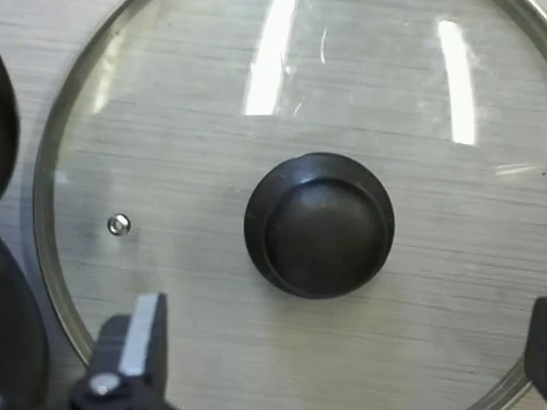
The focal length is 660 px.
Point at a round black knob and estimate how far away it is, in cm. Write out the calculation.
Location: (318, 212)
Edge pixels: (245, 225), (394, 225)
Size in pixels = 394 - 245 = 149 px
Real size ≈ 5.5 cm
Distance from the camera = focal length * real size / size in pixels = 660 * 5.5 / 149 = 24.4 cm
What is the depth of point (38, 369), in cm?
28.2
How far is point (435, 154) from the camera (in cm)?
29.0
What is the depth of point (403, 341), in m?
0.302
